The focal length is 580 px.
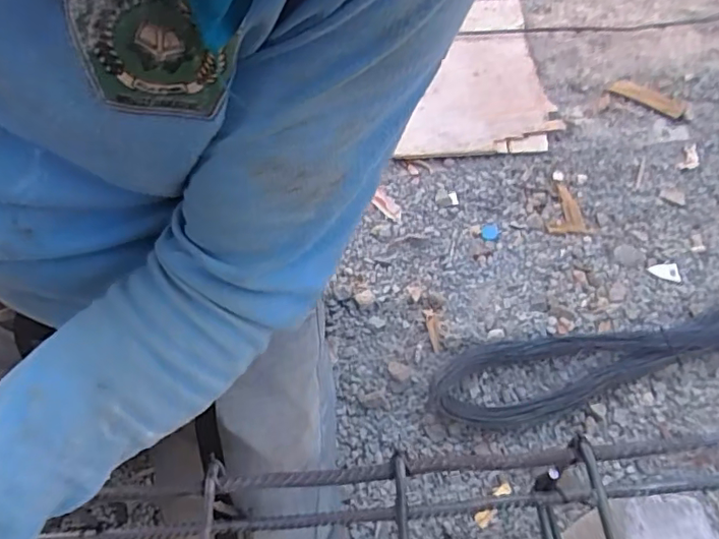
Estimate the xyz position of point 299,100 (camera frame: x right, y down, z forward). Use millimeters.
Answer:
(-24, -68, 235)

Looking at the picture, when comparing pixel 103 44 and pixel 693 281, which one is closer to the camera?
pixel 103 44

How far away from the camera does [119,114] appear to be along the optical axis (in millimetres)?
224

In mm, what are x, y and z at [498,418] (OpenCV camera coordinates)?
(171, 183, 723)

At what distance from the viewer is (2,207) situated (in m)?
0.311

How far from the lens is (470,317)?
81.0 centimetres

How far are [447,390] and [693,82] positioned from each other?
745mm

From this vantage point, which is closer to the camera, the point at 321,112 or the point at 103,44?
the point at 103,44

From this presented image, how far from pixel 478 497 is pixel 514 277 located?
319 millimetres

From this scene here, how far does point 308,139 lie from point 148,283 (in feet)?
0.442

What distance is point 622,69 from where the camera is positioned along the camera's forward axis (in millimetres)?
1082

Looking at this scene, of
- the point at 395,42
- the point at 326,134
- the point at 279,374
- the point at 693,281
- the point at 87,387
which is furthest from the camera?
the point at 693,281

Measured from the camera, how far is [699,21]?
1.172m

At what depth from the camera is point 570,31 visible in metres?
1.190

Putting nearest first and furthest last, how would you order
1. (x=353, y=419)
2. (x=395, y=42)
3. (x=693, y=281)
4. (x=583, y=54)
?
(x=395, y=42) < (x=353, y=419) < (x=693, y=281) < (x=583, y=54)

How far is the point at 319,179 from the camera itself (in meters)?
0.273

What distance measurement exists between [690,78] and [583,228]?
0.416m

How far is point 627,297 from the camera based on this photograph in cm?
80.9

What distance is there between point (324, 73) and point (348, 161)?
0.183ft

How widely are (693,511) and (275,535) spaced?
1.137ft

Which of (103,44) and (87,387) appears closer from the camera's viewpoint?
(103,44)

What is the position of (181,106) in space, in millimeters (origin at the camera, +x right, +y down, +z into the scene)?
(-69, -64, 226)

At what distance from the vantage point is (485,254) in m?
0.864
